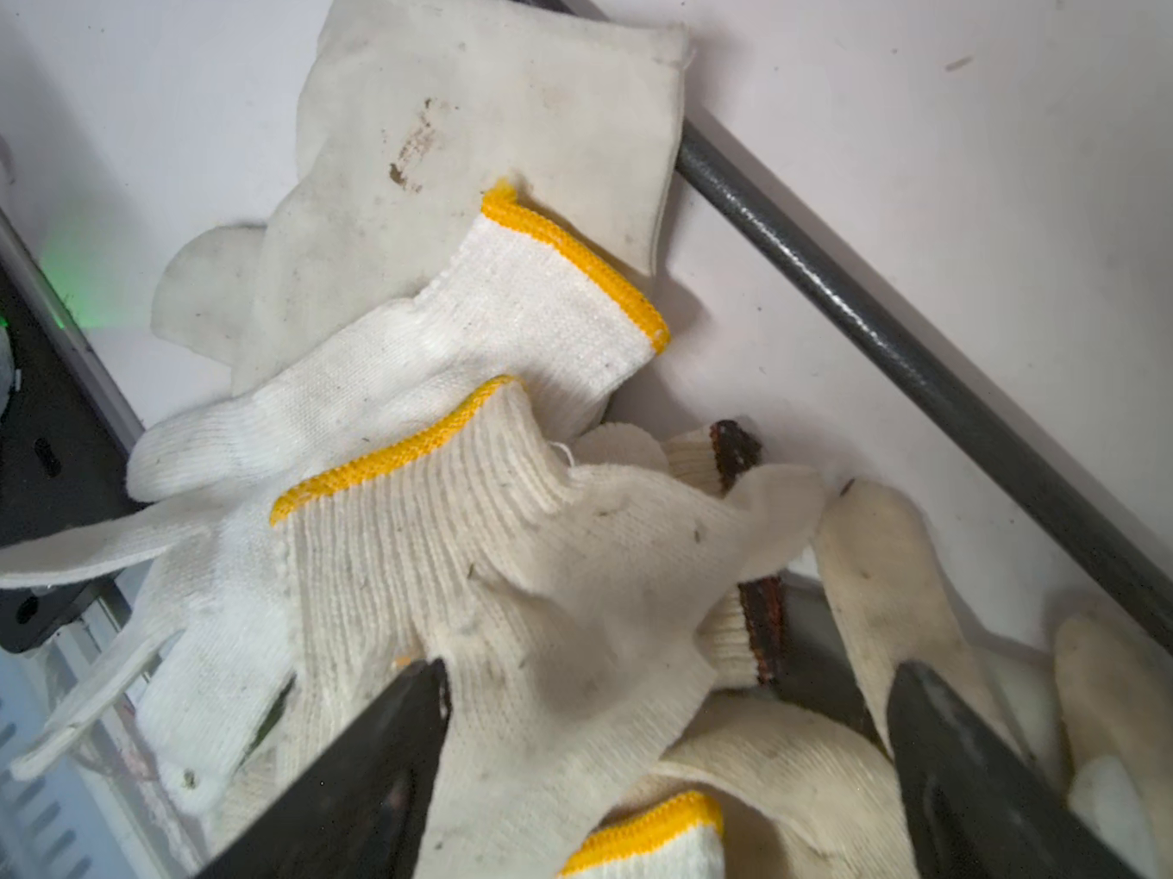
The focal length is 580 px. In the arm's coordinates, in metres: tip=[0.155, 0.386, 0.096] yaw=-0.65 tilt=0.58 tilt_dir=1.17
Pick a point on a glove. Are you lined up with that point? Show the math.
Glove: pixel (500, 561)
Where the gripper would land: (690, 615)
Gap right in the image: about -0.044 m
Gap up in the image: about 0.009 m
Image right, in the arm's axes = (cos(yaw), sin(yaw)) = (cos(-0.65), sin(-0.65)) = (0.796, -0.605)
Image up, in the arm's axes = (-sin(yaw), cos(yaw)) = (0.605, 0.796)
Move = gap right * image right + gap up * image up = -0.044 * (0.796, -0.605) + 0.009 * (0.605, 0.796) = (-0.030, 0.034) m
Goal = tip + move = (0.155, 0.386) + (-0.030, 0.034) = (0.125, 0.420) m
Distance to move = sqrt((-0.030)^2 + 0.034^2) = 0.045 m
Lined up (within 0.02 m)? 0.045 >= 0.02, so no
